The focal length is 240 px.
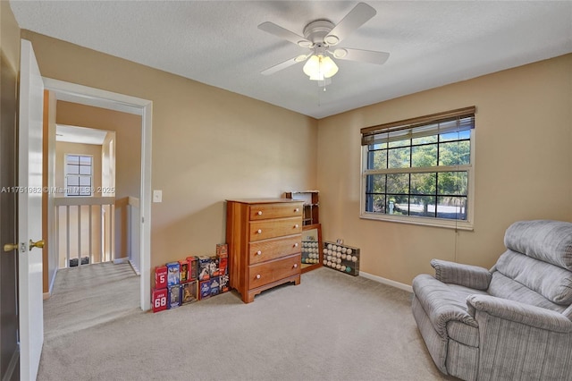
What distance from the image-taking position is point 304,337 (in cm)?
204

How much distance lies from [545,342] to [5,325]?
3357 mm

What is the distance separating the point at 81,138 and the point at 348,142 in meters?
5.67

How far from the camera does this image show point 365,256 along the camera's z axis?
11.3 feet

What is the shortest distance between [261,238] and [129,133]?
3257mm

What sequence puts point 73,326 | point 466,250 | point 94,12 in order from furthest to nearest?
point 466,250 → point 73,326 → point 94,12

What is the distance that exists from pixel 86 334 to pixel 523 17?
13.2 feet

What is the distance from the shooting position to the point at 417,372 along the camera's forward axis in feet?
5.49

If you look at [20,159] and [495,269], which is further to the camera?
[495,269]

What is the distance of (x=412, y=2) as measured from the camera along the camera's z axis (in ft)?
4.94

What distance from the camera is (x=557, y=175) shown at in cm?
210

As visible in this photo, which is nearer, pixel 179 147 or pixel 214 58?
pixel 214 58

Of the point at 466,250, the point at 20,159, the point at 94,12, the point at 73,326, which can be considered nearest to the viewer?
the point at 20,159

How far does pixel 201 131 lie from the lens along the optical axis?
283 cm

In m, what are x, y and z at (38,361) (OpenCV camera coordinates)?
(-1.69, 1.17, 1.65)

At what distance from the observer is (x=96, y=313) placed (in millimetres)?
2354

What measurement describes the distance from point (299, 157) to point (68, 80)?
112 inches

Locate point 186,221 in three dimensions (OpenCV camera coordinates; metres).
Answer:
(-1.14, 0.35, 2.75)

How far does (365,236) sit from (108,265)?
3.99 meters

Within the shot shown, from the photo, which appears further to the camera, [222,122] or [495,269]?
[222,122]

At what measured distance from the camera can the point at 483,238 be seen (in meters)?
2.48

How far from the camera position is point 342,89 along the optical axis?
2.89 metres

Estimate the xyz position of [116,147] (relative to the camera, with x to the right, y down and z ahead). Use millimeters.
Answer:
(-2877, -736, 4098)
